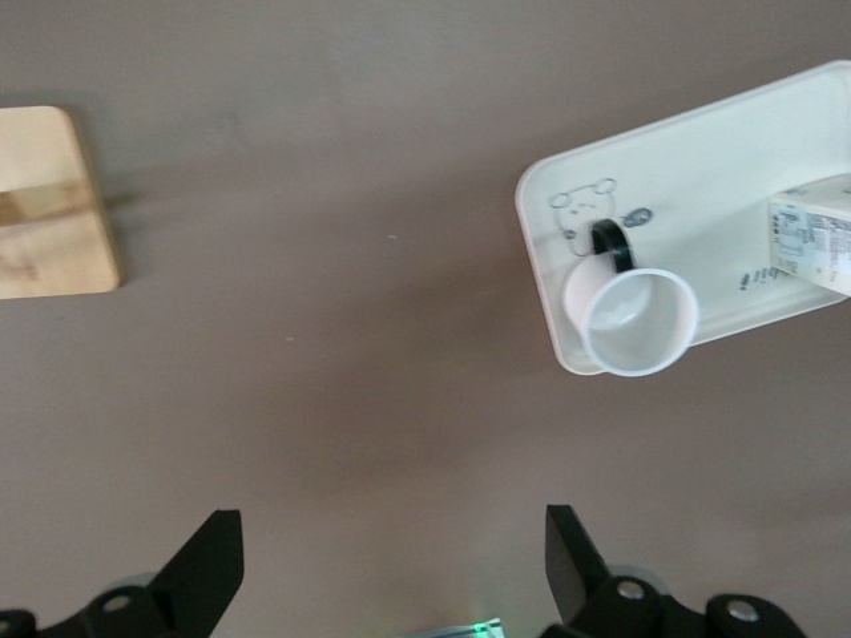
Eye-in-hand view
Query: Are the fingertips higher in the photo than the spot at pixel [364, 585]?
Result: Yes.
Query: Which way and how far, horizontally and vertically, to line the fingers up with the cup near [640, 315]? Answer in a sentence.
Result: The gripper is lined up with the cup near [640, 315] once it moves 21.5cm right and 4.1cm up.
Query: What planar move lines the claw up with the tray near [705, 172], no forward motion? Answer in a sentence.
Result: Lining up the fingers on the tray near [705, 172] means moving them 25.3cm right and 17.1cm up.
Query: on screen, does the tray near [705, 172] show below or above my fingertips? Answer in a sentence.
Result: The tray near [705, 172] appears above the fingertips in the photo.
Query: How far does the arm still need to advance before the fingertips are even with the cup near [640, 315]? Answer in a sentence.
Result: The along-axis distance from the fingertips to the cup near [640, 315] works out to 34.1cm.
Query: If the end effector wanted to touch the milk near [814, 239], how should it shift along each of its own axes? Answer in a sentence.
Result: My fingers reach the milk near [814, 239] once I move 32.7cm right, 10.9cm up and 26.7cm forward.
